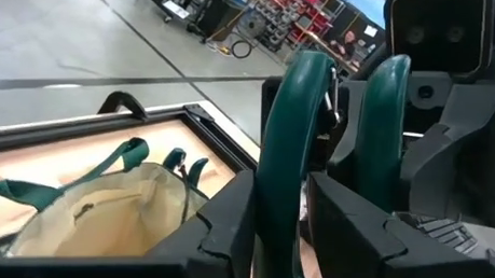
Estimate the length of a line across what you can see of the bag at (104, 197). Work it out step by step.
Actual size ≈ 16.4 cm
Opposite edges: (5, 197), (206, 197)
Size in pixels = 206 − 5 = 201 px
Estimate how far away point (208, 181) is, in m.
0.650
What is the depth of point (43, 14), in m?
2.633
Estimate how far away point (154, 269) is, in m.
0.035
